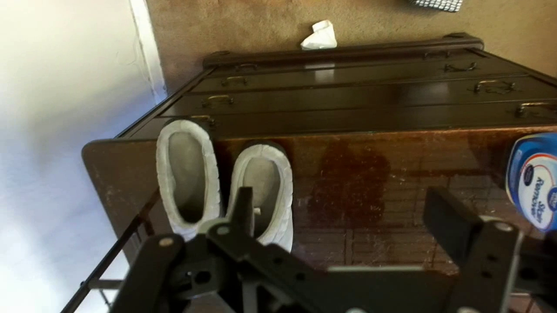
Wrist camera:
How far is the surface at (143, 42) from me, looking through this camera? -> I'd estimate 109.1 cm.
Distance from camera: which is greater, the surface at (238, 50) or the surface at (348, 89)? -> That's the surface at (238, 50).
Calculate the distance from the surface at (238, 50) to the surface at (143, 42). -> Roughly 32.0 cm in a straight line.
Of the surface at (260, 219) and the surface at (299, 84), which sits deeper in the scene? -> I'd go with the surface at (299, 84).
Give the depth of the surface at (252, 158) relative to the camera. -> 45.3 cm or so.
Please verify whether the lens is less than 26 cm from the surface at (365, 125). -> Nope
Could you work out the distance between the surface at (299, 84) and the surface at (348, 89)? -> Just about 12.5 cm.
